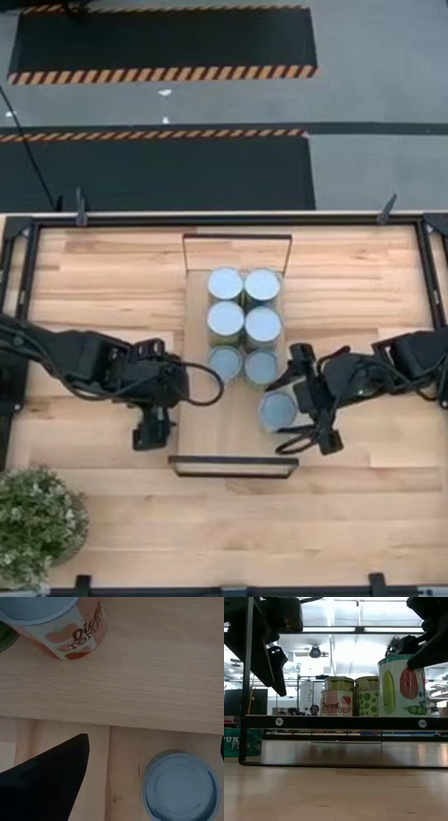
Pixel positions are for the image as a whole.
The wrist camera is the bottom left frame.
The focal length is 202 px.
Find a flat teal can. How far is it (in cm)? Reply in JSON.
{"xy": [180, 786], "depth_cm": 17.5}
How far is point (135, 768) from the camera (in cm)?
19.9
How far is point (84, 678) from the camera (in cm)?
16.7
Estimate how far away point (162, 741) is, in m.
0.202
